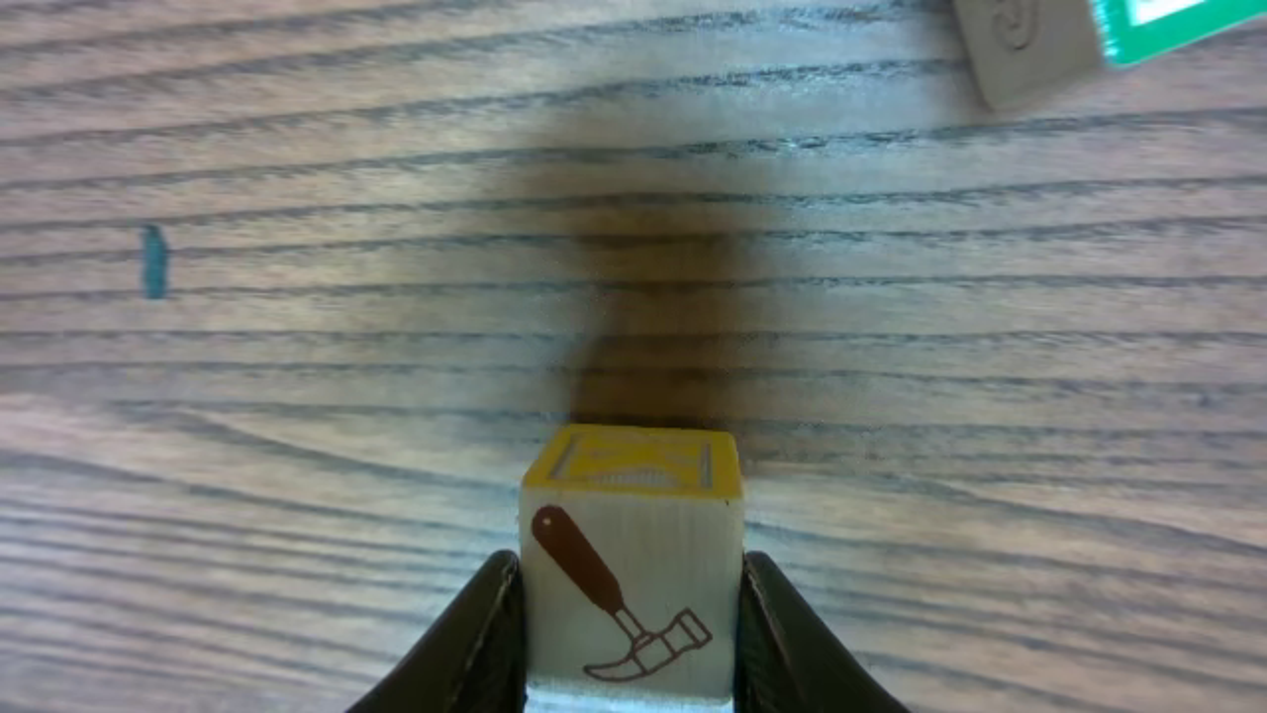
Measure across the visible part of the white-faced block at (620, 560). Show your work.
Actual span: about 2.9 cm
Opposite edges: (521, 556), (741, 567)
Apparent span = sqrt((741 - 521)^2 + (567 - 556)^2) = 220 px
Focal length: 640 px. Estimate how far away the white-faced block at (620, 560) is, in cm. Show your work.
Distance = focal length * actual span / apparent span = 640 * 2.9 / 220 = 8.4 cm
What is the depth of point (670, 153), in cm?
10.5
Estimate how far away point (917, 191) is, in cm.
10.3
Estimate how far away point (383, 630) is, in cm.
12.8
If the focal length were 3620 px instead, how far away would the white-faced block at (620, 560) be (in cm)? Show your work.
Distance = focal length * actual span / apparent span = 3620 * 2.9 / 220 = 47.7 cm
